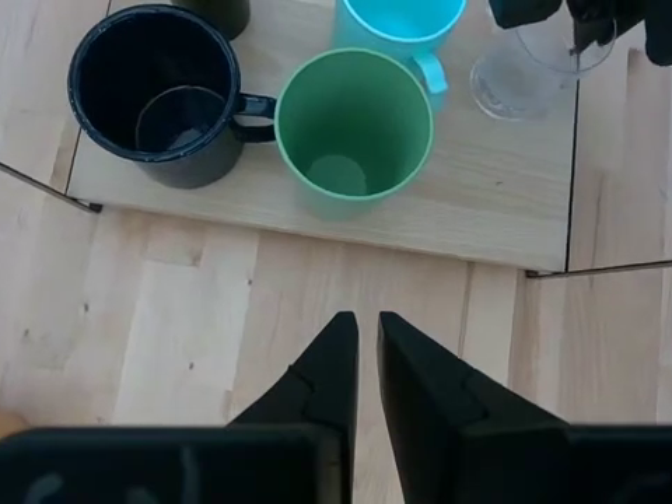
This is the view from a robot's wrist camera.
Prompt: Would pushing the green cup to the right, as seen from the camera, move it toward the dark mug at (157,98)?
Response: No.

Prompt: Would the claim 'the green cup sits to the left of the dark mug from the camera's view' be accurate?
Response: No.

